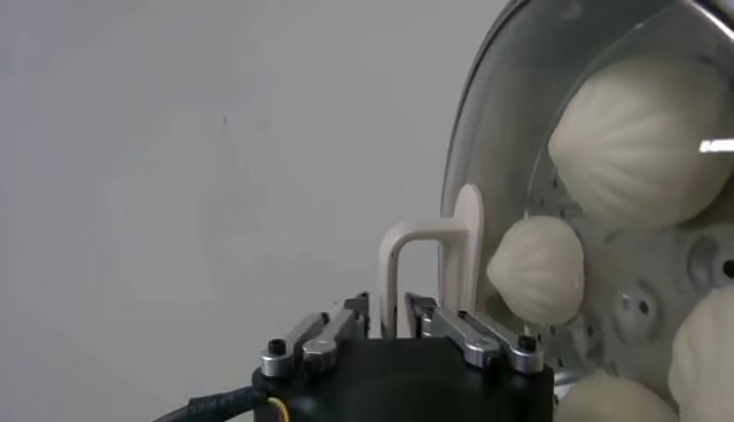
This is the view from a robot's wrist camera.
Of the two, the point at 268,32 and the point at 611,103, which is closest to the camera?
the point at 611,103
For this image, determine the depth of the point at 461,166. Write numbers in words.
twenty-nine centimetres
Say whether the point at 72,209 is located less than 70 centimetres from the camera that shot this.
yep
